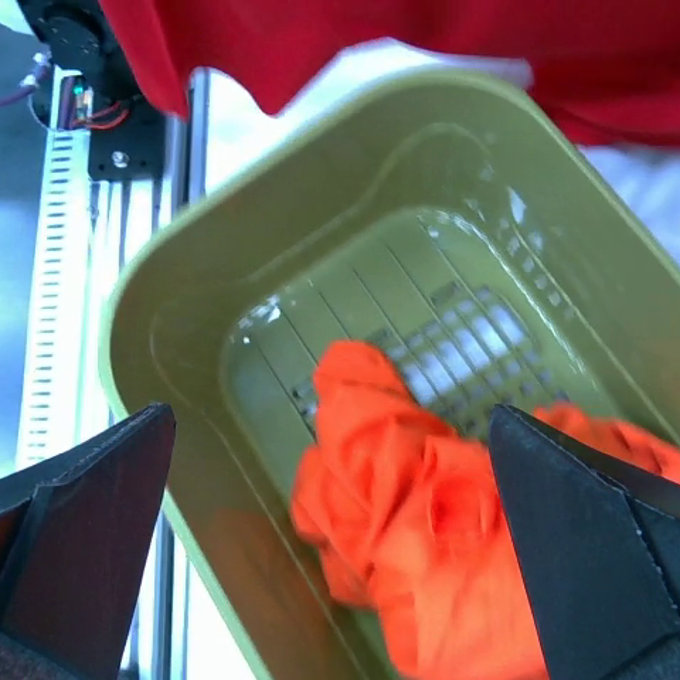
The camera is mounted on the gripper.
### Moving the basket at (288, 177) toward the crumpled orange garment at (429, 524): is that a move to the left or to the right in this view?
Right

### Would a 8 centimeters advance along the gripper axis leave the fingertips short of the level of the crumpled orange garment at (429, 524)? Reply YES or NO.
NO

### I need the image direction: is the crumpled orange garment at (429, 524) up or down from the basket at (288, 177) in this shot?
Down

